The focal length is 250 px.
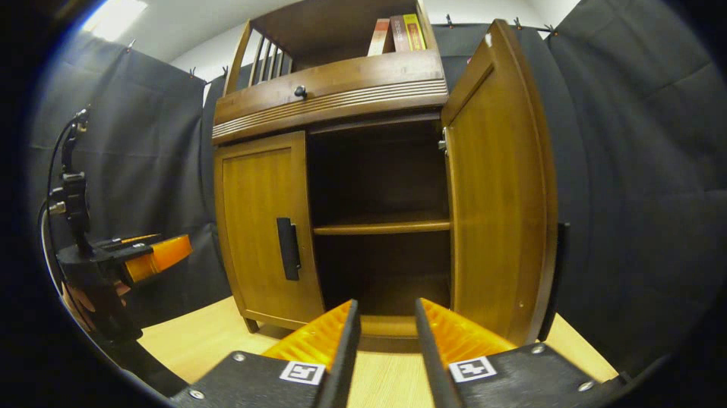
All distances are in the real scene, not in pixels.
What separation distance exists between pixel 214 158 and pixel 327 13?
0.686m

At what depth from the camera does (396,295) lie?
681 mm

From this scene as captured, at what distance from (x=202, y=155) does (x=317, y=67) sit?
1109mm

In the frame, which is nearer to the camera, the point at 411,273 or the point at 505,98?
the point at 505,98

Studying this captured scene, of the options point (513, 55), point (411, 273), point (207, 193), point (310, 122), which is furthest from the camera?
point (207, 193)

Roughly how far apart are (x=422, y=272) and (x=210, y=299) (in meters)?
1.078

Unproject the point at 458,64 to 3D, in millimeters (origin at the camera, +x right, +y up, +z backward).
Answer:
(411, 689, -842)

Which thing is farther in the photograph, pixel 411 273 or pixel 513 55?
pixel 411 273

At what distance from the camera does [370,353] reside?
19.95 inches

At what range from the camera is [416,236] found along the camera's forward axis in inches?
31.65

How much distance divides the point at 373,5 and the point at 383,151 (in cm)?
61.7

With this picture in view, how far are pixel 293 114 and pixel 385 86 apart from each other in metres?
0.204

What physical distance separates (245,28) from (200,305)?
4.764 feet

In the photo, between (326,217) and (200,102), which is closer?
(326,217)

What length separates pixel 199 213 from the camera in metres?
1.106

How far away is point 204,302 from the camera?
38.58 inches

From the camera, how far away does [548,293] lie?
0.119 m

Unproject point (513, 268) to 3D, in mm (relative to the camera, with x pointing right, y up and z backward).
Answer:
(118, -61, -160)

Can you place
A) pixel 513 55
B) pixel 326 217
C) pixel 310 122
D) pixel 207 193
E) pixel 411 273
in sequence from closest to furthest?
pixel 513 55, pixel 310 122, pixel 326 217, pixel 411 273, pixel 207 193

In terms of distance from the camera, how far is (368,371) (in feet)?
1.422

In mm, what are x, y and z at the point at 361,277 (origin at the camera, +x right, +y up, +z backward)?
(-8, -310, -858)

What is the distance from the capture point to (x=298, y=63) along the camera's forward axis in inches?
36.43

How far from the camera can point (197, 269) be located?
3.267 ft
